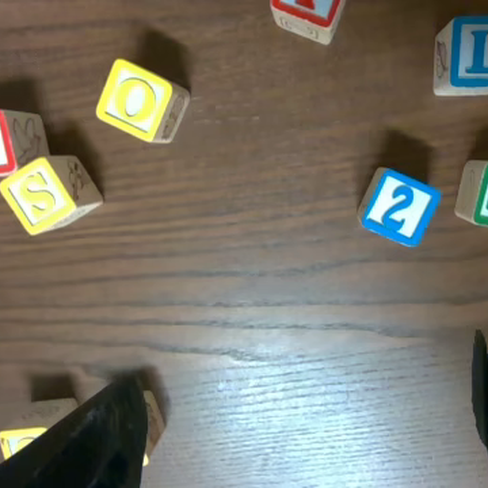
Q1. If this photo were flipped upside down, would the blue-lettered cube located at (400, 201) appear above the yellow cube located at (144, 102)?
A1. yes

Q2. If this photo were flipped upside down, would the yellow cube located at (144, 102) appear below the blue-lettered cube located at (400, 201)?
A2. yes

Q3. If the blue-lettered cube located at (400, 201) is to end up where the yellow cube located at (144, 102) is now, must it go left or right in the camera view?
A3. left

